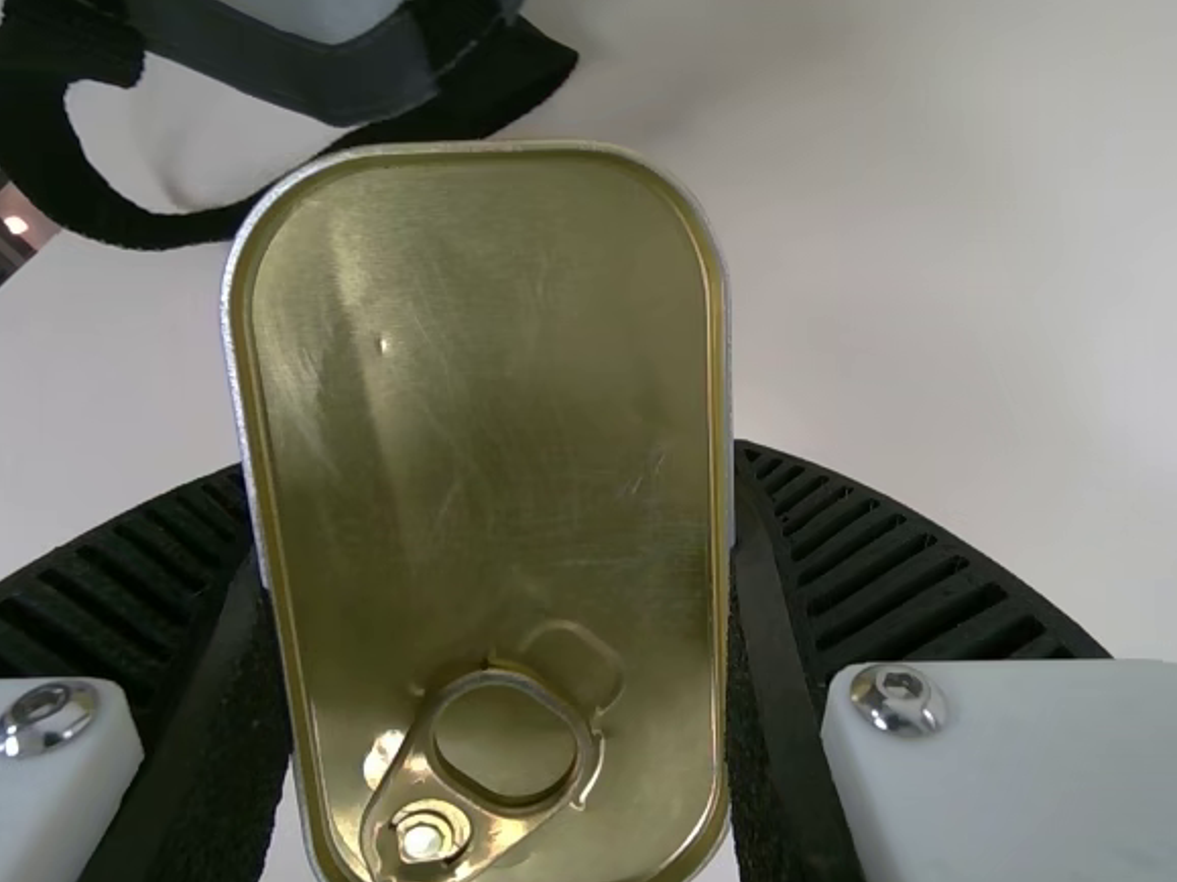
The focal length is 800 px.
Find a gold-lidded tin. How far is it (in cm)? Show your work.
Pixel: (476, 332)
Edge pixels: (257, 521), (728, 521)
Size in pixels = 728 - 257 = 471 px
Physical size ~ 5.3 cm
Depth = focal length * physical size / size in pixels = 800 * 5.3 / 471 = 9.0 cm
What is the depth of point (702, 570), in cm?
9.4
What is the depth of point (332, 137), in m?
0.265
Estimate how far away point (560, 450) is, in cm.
9.1
